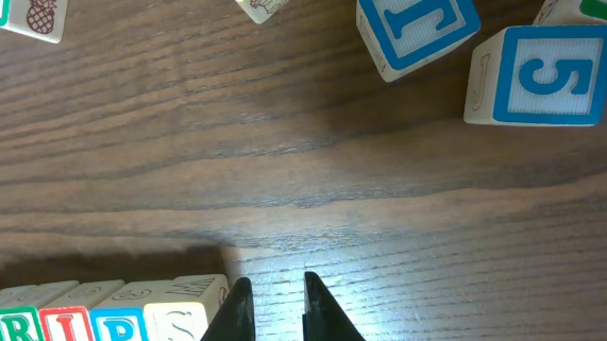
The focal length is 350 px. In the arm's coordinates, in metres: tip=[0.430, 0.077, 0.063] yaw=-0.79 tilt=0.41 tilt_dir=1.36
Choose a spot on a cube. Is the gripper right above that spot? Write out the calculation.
Cube: at (27, 11)
Spot straight below the gripper: (303, 240)
Gap right in the picture ≈ -0.124 m
Gap up in the picture ≈ 0.106 m
Picture right, in the arm's axes = (cos(yaw), sin(yaw)) = (cos(-0.79), sin(-0.79)) = (0.704, -0.710)
Picture up, in the arm's axes = (-sin(yaw), cos(yaw)) = (0.710, 0.704)
Move = gap right · picture right + gap up · picture up = -0.124 · (0.704, -0.710) + 0.106 · (0.710, 0.704) = (-0.012, 0.163) m
New position = tip + move = (0.430, 0.077) + (-0.012, 0.163) = (0.418, 0.240) m
Distance to move = √((-0.012)² + 0.163²) = 0.163 m
Lined up (within 0.02 m)? 0.163 ≥ 0.02, so no
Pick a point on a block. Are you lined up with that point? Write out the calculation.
Block: at (541, 65)
Spot straight below the gripper: (303, 240)
Gap right in the picture ≈ 0.079 m
Gap up in the picture ≈ 0.070 m
Picture right, in the arm's axes = (cos(yaw), sin(yaw)) = (cos(-0.79), sin(-0.79)) = (0.704, -0.710)
Picture up, in the arm's axes = (-sin(yaw), cos(yaw)) = (0.710, 0.704)
Move = gap right · picture right + gap up · picture up = 0.079 · (0.704, -0.710) + 0.070 · (0.710, 0.704) = (0.105, -0.007) m
New position = tip + move = (0.430, 0.077) + (0.105, -0.007) = (0.535, 0.070) m
Distance to move = √(0.105² + (-0.007)²) = 0.105 m
Lined up (within 0.02 m)? 0.105 ≥ 0.02, so no
